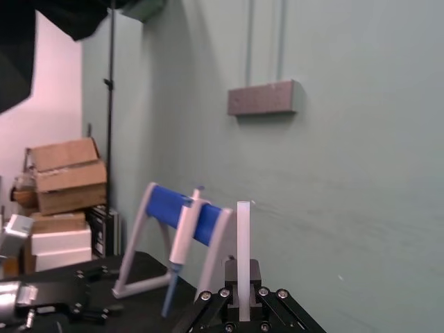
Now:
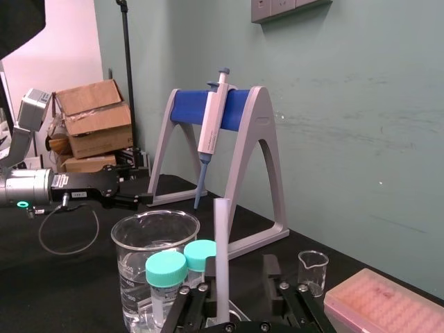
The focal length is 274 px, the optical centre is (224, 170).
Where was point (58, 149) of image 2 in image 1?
[23, 202]
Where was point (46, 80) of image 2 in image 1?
[22, 129]
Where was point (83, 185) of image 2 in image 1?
[52, 299]
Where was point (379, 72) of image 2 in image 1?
[337, 178]
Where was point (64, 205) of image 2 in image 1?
[28, 325]
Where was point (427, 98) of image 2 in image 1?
[376, 209]
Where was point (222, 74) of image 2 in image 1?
[197, 190]
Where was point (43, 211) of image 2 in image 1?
[4, 325]
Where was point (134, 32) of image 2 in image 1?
[118, 97]
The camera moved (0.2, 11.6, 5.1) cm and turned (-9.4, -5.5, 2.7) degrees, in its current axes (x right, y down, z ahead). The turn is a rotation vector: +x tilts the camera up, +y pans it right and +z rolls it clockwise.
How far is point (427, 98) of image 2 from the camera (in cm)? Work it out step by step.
In image 1: (376, 209)
Lens distortion: small
Without the rotation = (376, 209) rotated by (9.4, 5.5, -2.7) degrees = (412, 157)
Parallax in y = 157 - 98 = 59 px
Pixels from centre = 157 - 170 = -13 px
Depth = (focal length * move down - pixels from centre * move ahead) / parallax = (274 * 11.6 - (-13) * 5.1) / 59 = (3178.4 - (-66.3)) / 59 = 3244.7 / 59 = 55.0 cm
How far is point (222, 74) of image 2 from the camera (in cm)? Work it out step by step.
In image 1: (197, 190)
Lens distortion: small
Without the rotation = (197, 190) rotated by (9.4, 5.5, -2.7) degrees = (223, 146)
Parallax in y = 146 - 74 = 72 px
Pixels from centre = 146 - 170 = -24 px
Depth = (focal length * move down - pixels from centre * move ahead) / parallax = (274 * 11.6 - (-24) * 5.1) / 72 = (3178.4 - (-122.4)) / 72 = 3300.8 / 72 = 45.8 cm
